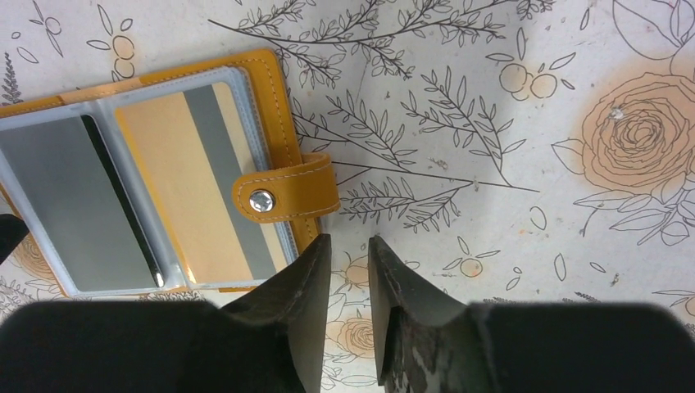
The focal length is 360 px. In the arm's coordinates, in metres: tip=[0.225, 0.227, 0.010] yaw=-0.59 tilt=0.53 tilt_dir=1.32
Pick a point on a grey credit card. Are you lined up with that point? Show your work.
Grey credit card: pixel (54, 151)
Spot straight below the gripper: (352, 236)
Offset right in the picture ≈ -0.129 m
Offset up in the picture ≈ 0.038 m
Picture right, in the arm's axes = (cos(yaw), sin(yaw)) = (cos(-0.59), sin(-0.59)) = (0.831, -0.556)
Picture up, in the arm's axes = (-sin(yaw), cos(yaw)) = (0.556, 0.831)
Move = offset right · picture right + offset up · picture up = -0.129 · (0.831, -0.556) + 0.038 · (0.556, 0.831) = (-0.086, 0.103) m
Goal = tip + move = (0.225, 0.227) + (-0.086, 0.103) = (0.139, 0.330) m
Length of the move = √((-0.086)² + 0.103²) = 0.134 m
Lined up (within 0.02 m)? 0.134 ≥ 0.02, so no
